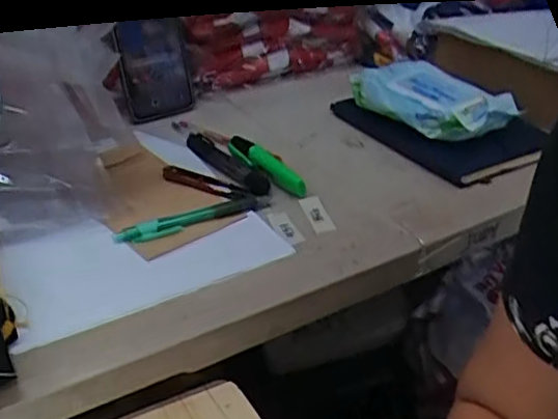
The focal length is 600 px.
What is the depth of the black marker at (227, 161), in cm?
60.4
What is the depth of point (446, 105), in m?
0.630
